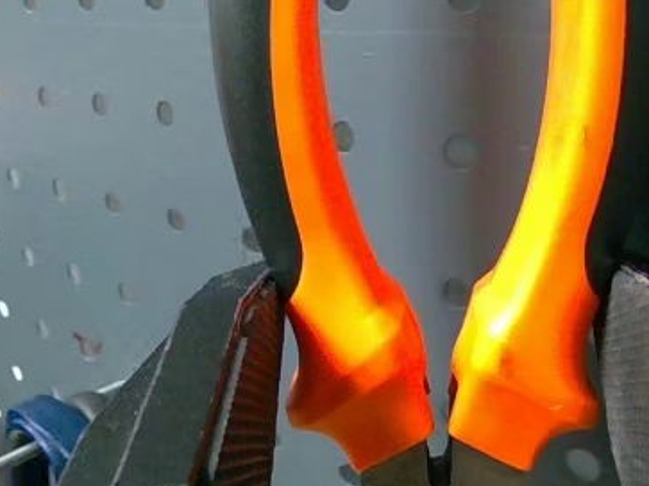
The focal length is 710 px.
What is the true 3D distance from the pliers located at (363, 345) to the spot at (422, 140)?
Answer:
4 cm
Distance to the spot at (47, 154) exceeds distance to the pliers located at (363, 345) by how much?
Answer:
10 cm
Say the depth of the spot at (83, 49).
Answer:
16 cm
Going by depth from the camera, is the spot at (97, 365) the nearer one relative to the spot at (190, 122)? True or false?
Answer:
False
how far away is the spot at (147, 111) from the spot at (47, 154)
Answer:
4 cm
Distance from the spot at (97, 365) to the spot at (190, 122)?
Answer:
9 cm
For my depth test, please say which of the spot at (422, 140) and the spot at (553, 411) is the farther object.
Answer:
The spot at (422, 140)
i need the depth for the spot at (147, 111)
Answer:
16 cm
